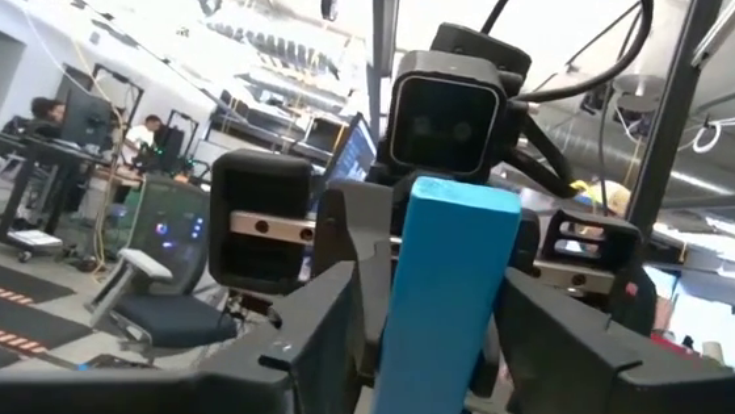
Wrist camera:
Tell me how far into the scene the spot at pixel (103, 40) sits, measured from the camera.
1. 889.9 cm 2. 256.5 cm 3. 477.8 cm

3.

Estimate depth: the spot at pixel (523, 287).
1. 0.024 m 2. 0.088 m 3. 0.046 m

2.

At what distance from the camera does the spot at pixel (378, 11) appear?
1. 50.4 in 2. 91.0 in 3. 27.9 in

2.

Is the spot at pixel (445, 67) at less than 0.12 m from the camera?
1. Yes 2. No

2.

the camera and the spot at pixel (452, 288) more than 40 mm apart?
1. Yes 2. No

1.

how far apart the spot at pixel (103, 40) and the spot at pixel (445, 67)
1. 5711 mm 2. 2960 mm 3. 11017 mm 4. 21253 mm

1.

